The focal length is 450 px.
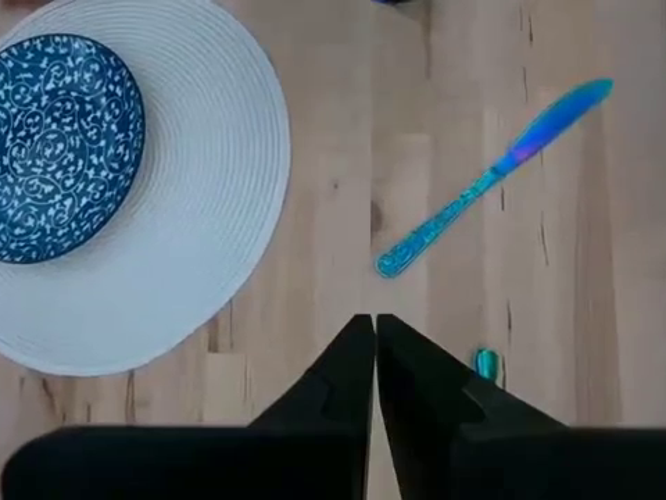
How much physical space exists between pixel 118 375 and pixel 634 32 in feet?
1.625

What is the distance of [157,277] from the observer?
381mm

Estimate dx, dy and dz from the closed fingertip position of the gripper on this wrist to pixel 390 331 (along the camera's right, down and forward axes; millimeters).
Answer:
(3, -2, -15)

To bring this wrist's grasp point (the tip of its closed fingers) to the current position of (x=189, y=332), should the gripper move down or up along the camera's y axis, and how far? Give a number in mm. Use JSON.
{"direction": "down", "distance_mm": 49}

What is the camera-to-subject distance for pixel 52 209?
401 mm

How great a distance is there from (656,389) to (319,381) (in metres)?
0.334

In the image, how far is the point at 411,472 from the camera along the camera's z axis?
0.248 ft

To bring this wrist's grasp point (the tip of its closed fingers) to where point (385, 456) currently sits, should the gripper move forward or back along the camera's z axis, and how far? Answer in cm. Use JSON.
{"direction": "forward", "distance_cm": 22.0}

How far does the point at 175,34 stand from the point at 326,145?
0.186m

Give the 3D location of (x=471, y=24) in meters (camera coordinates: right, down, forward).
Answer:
(0.113, -0.185, 0.369)

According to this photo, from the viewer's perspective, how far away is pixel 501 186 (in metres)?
0.345

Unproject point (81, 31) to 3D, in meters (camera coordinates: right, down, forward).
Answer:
(-0.246, -0.214, 0.434)

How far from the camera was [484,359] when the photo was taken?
325 millimetres

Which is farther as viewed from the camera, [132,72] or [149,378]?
[132,72]

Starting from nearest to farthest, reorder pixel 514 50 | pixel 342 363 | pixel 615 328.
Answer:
pixel 342 363
pixel 615 328
pixel 514 50

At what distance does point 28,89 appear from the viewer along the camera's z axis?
425mm

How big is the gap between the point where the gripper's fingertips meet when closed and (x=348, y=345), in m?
0.025

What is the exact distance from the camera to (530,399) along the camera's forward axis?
1.048 ft

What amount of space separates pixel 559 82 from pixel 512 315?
0.185 meters

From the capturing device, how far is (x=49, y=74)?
1.385 ft

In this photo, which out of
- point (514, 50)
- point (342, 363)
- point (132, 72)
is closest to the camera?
point (342, 363)

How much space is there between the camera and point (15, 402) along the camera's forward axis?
38.8 centimetres

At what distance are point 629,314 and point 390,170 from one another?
20.1cm

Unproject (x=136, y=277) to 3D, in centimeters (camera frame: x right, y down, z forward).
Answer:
(-16.9, 2.3, 38.4)

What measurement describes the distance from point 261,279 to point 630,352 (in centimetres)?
27.5

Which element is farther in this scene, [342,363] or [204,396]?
[204,396]

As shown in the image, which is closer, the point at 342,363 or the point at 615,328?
the point at 342,363
